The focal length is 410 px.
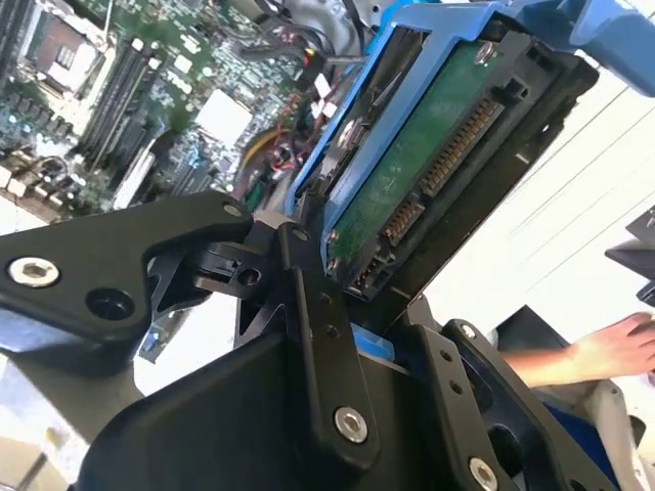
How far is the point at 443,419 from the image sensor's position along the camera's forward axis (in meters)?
0.078

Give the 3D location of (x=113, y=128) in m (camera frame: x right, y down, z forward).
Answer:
(-0.233, -0.126, 0.441)

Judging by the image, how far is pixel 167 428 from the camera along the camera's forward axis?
59mm

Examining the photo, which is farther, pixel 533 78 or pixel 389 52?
pixel 389 52

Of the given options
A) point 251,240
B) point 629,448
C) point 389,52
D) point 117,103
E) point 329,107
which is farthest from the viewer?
point 629,448

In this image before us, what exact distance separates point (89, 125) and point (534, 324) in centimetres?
84.4

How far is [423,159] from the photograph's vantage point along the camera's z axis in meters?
0.102

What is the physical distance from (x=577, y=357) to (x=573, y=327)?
7.9 centimetres

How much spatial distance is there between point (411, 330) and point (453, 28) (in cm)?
8.1

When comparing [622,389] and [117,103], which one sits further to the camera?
[622,389]

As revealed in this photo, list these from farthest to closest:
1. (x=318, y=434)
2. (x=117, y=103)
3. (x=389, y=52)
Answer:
(x=117, y=103) → (x=389, y=52) → (x=318, y=434)

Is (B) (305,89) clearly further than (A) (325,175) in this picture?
Yes

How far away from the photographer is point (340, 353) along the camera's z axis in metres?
0.079

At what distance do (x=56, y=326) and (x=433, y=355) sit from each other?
0.076 m

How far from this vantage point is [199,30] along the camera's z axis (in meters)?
0.395

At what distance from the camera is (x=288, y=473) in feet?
0.206

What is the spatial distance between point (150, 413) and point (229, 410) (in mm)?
12

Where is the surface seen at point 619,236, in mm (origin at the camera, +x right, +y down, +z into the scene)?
(433, -10, 590)

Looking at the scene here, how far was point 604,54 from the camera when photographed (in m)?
0.077

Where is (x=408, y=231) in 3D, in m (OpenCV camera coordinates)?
(0.021, -0.003, 0.105)

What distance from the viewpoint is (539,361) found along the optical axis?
802 millimetres

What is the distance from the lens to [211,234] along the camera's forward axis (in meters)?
0.098

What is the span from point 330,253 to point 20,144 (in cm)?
48.3
